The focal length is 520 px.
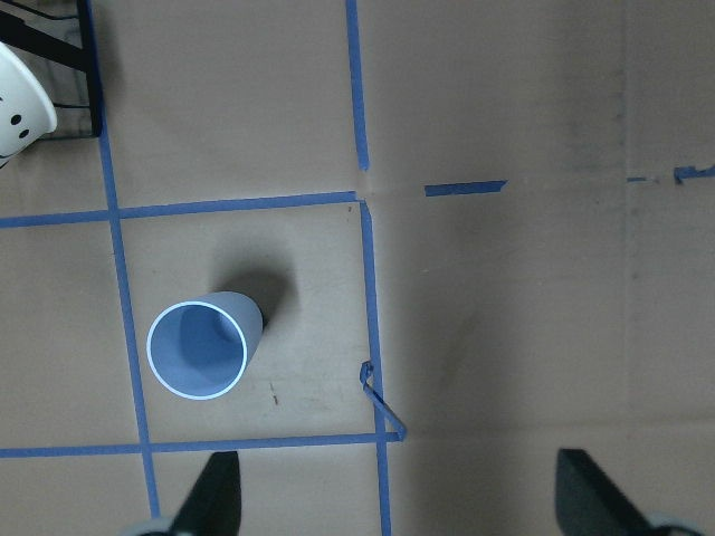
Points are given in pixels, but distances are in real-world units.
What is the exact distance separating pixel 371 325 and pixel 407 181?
5.53 inches

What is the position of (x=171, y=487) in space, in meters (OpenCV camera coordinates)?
(-0.197, 0.227, 0.532)

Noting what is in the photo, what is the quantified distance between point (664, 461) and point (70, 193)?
2.062ft

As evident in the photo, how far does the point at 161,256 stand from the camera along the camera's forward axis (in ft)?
1.63

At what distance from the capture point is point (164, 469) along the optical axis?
530mm

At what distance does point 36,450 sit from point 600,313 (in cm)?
58.1

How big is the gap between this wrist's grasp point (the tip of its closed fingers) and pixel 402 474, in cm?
38.8

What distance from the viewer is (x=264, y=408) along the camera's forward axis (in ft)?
1.69

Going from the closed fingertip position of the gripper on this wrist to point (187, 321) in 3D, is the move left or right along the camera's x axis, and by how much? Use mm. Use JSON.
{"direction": "left", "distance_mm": 168}

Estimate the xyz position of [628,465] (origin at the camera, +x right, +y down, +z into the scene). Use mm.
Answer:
(261, 194, 506)

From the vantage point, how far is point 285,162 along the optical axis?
477 mm

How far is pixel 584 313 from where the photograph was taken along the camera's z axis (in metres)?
0.48

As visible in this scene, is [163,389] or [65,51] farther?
[163,389]

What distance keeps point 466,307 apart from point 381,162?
0.517 feet

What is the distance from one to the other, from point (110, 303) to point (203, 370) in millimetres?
137

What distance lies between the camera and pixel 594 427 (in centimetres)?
50.1

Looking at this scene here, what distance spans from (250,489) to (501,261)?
1.115 ft

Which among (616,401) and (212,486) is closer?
(212,486)

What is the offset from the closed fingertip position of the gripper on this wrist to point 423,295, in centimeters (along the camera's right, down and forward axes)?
(4.6, -3.2, 32.9)

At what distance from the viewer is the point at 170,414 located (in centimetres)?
52.1

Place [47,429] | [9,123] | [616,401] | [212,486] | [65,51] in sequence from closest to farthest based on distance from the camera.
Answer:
[212,486] < [9,123] < [65,51] < [616,401] < [47,429]

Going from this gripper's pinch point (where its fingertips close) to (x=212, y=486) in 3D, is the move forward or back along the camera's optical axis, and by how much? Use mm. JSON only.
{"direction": "back", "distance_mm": 37}

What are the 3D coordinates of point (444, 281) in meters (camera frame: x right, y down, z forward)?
(0.077, 0.014, 0.486)

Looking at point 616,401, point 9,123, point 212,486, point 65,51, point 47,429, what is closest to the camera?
point 212,486

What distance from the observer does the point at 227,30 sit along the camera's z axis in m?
0.46

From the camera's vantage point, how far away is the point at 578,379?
49.4 cm
